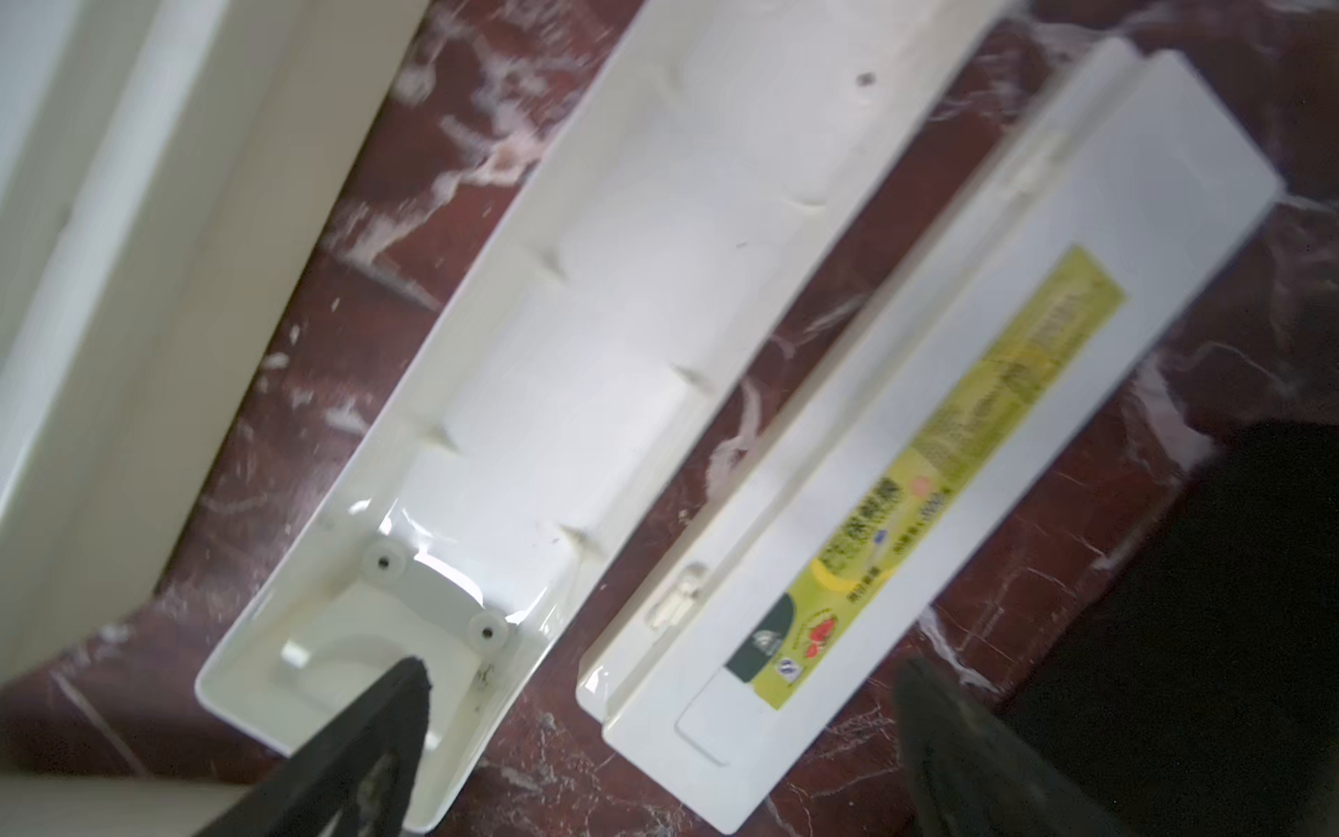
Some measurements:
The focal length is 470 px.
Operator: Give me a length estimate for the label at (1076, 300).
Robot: 8.3 in
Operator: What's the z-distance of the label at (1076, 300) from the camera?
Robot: 7.4 in
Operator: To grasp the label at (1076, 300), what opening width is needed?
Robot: 1.2 in
